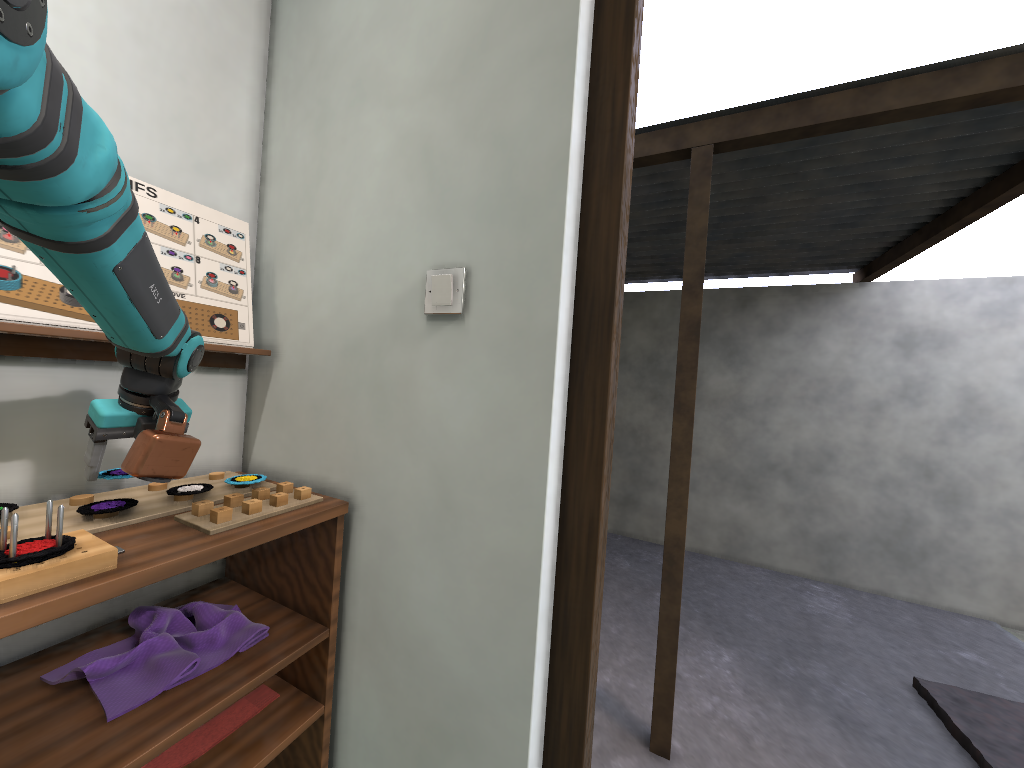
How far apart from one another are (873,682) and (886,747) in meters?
0.37

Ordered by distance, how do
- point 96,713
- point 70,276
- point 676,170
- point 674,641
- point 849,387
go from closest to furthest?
point 70,276 < point 96,713 < point 674,641 < point 676,170 < point 849,387

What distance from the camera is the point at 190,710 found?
55.0 cm

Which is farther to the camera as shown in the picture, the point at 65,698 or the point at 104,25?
the point at 104,25

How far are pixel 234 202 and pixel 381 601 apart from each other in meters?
0.98

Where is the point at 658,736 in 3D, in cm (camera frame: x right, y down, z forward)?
(45.8, 110.1, 112.7)

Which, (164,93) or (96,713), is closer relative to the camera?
(96,713)

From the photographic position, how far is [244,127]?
888mm

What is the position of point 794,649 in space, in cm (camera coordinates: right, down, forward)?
(129.2, 121.4, 165.0)

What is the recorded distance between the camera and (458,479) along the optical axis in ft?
2.16

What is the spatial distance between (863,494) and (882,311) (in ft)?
3.69

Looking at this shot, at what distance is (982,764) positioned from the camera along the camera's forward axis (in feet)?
3.76

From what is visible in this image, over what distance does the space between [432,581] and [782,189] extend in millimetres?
1876

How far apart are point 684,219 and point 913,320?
1.64 meters

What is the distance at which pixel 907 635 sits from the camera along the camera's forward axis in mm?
1807

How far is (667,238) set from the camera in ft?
6.55

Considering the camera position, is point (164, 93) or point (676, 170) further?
point (676, 170)

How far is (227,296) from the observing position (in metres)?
0.81

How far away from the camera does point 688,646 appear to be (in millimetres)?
1622

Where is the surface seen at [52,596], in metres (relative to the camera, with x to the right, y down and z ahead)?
(-0.512, 0.237, 0.402)

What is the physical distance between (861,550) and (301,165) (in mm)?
3351

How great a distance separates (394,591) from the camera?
2.347 ft

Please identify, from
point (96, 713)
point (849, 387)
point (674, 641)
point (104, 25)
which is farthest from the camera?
point (849, 387)
